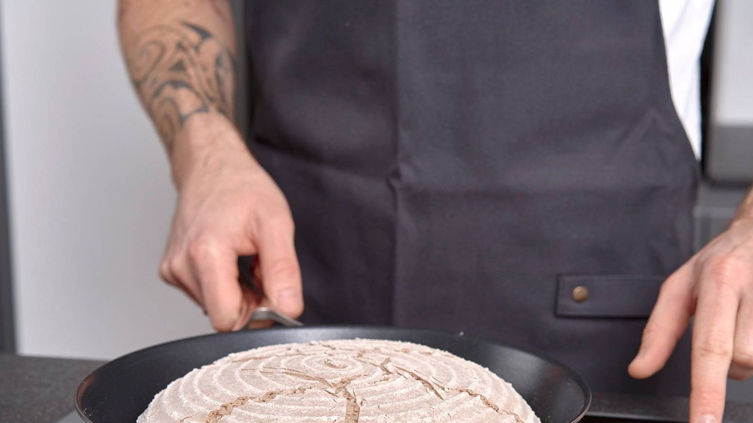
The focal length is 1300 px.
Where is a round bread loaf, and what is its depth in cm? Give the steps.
Position in the image: (337, 409)
Opposite edges: (139, 420), (526, 405)
Apparent size = sqrt((526 - 139)^2 + (420 - 405)^2) = 387 px
True size ≈ 21.8 cm
Distance from the camera = focal length * true size / apparent size = 1300 * 21.8 / 387 = 73.2 cm
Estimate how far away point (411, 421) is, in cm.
70.6
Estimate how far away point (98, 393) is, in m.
0.767
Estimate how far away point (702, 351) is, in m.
0.810
